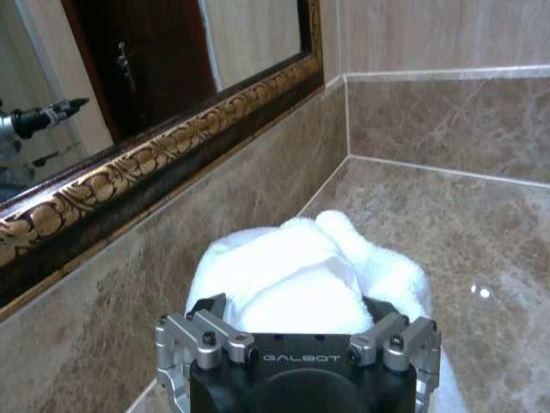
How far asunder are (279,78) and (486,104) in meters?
0.30

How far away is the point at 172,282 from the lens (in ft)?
0.93

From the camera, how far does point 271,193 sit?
15.28 inches

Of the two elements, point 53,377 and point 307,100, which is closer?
point 53,377

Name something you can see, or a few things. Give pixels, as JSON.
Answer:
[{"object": "towel", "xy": [292, 266]}]

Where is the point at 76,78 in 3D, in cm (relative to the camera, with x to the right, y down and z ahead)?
(-84.4, -41.6, 116.2)

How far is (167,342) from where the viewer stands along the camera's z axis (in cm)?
14.7

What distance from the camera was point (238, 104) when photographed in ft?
1.02

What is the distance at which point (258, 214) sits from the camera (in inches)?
14.67

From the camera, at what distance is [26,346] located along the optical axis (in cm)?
19.9

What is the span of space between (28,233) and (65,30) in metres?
1.22

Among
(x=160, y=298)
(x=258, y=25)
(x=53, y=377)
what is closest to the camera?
(x=53, y=377)

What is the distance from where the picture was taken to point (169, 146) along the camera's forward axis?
0.26 metres

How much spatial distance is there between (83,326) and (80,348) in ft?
0.05

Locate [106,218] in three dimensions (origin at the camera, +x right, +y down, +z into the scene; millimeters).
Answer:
(-141, 4, 227)

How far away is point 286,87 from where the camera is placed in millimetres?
376

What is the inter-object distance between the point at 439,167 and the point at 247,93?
0.34m

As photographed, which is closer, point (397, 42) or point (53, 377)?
point (53, 377)
